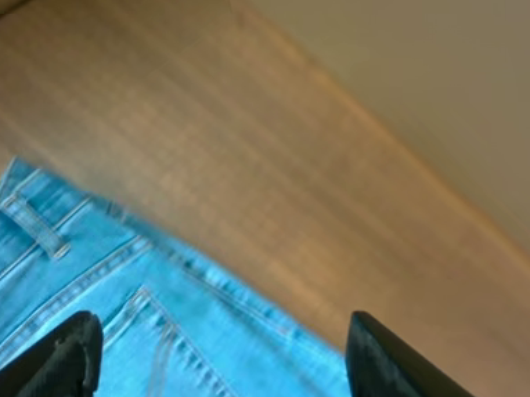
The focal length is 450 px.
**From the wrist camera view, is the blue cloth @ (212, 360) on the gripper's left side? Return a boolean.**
True

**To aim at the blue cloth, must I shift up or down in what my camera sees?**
down

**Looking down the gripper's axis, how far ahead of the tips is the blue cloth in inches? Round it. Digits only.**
7

